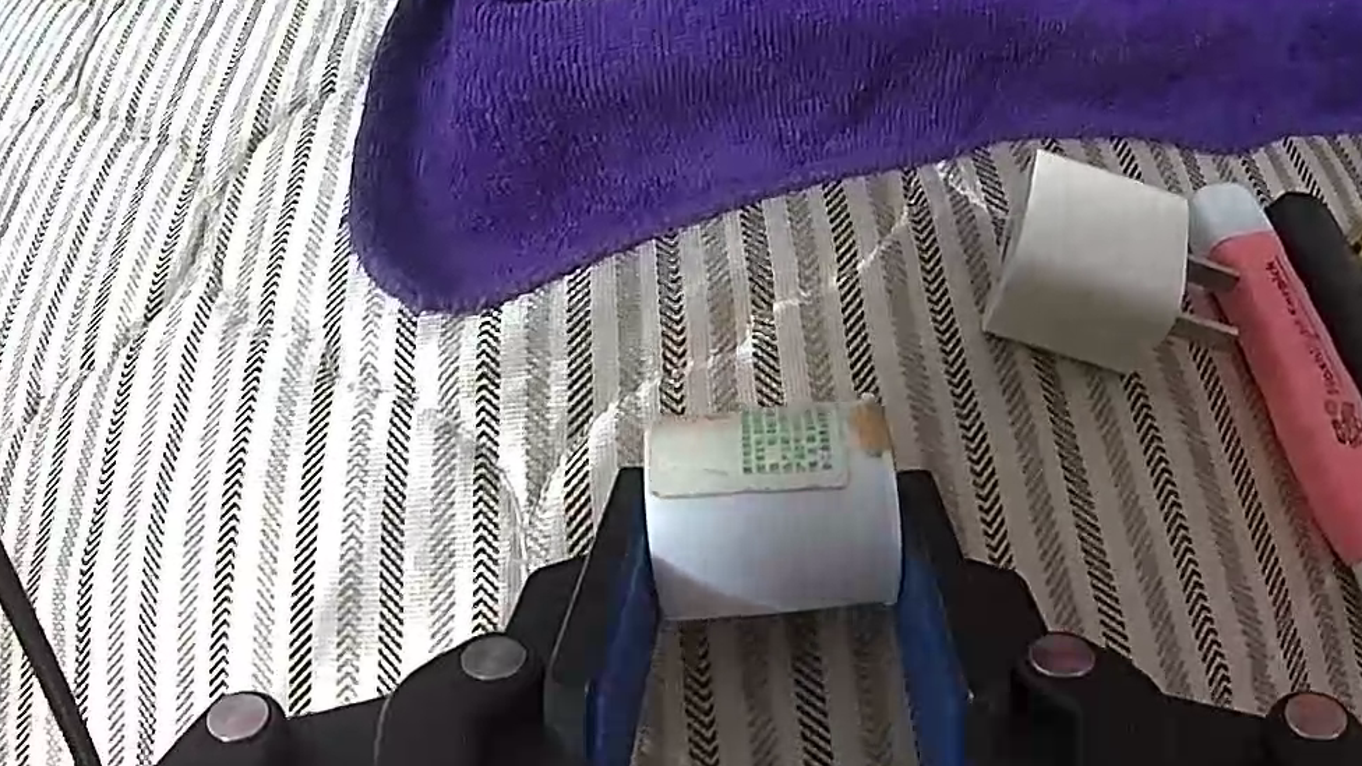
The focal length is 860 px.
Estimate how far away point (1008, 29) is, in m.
0.140
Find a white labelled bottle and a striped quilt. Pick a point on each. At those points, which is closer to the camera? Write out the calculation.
White labelled bottle: at (766, 523), depth ≈ 9.7 cm
Striped quilt: at (131, 285), depth ≈ 14.6 cm
Comparison: 9.7 < 14.6
Closer to the camera: white labelled bottle
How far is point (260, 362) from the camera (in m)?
0.138
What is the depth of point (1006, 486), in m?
0.129
